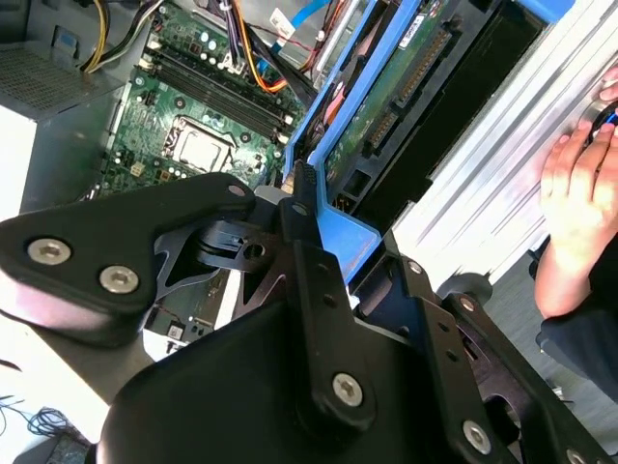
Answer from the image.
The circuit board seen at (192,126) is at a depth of 0.403 m.
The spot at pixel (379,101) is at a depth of 0.133 m.
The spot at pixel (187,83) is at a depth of 0.380 m.
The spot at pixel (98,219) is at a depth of 0.078 m.
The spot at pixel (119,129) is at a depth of 0.411 m.
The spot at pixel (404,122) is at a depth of 0.129 m.
